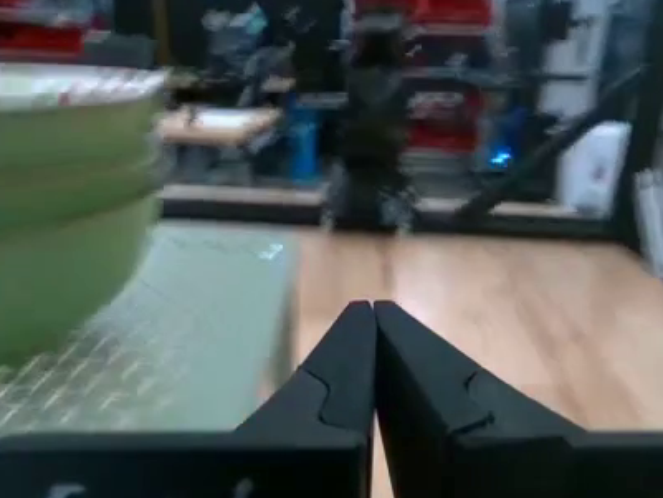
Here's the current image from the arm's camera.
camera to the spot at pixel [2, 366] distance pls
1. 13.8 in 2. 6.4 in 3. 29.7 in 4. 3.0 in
2
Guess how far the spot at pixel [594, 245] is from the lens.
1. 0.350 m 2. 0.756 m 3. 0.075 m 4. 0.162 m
2
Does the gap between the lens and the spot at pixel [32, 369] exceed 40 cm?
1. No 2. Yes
1
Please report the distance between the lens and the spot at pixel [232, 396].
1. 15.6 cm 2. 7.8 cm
1
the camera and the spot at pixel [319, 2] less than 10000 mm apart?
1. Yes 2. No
1
